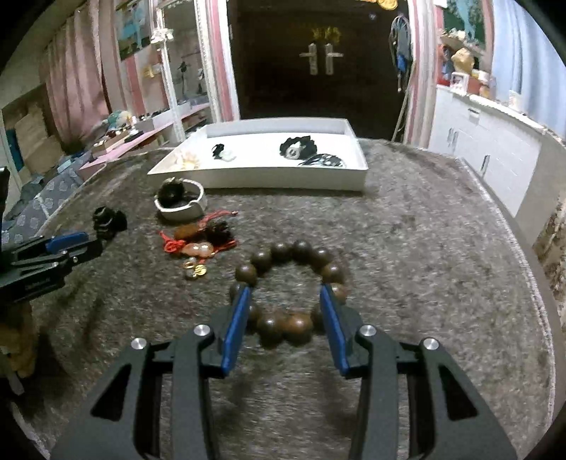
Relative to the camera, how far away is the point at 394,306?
149 millimetres

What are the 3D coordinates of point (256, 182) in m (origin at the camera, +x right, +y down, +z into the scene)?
(-0.034, -0.065, 0.276)

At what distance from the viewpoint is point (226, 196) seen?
27.5cm

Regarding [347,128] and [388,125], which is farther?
[388,125]

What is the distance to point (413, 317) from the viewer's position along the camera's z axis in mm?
139

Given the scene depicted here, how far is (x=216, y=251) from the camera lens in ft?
0.671

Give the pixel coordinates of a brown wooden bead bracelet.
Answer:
(283, 283)

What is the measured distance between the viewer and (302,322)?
0.446ft

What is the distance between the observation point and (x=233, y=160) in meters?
0.353

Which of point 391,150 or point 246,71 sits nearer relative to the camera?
point 391,150

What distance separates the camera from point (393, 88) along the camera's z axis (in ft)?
4.139

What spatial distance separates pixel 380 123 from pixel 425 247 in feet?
5.626

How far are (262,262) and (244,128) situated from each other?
37.7cm

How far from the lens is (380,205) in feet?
0.791

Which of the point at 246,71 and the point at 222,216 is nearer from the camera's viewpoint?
the point at 222,216

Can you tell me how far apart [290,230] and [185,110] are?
188.4 cm

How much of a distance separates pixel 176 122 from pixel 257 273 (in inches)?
69.16

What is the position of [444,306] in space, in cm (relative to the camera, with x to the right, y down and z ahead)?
(13.7, 6.3, 14.0)
